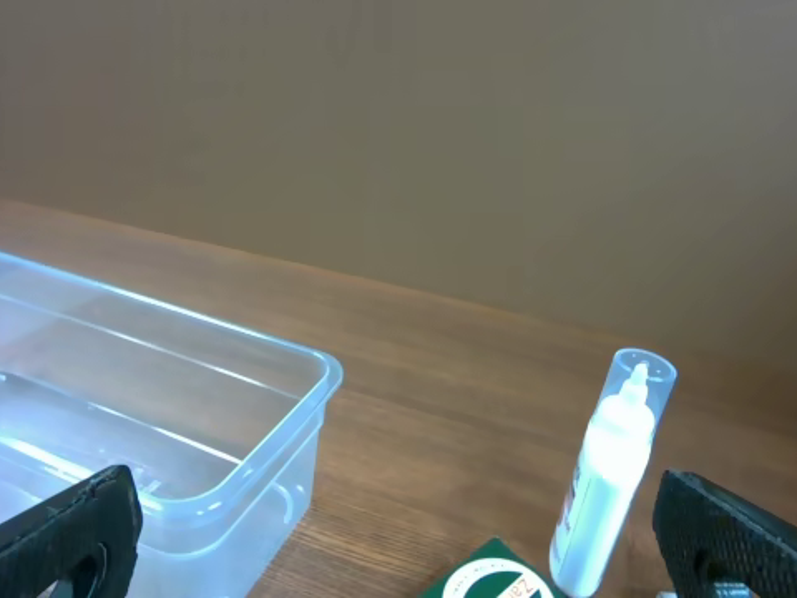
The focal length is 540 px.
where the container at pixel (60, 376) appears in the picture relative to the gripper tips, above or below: Above.
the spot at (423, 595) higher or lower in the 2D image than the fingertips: Lower.
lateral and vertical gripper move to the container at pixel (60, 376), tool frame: Left 0.263m, down 0.147m.
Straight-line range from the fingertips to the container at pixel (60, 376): 0.400m.
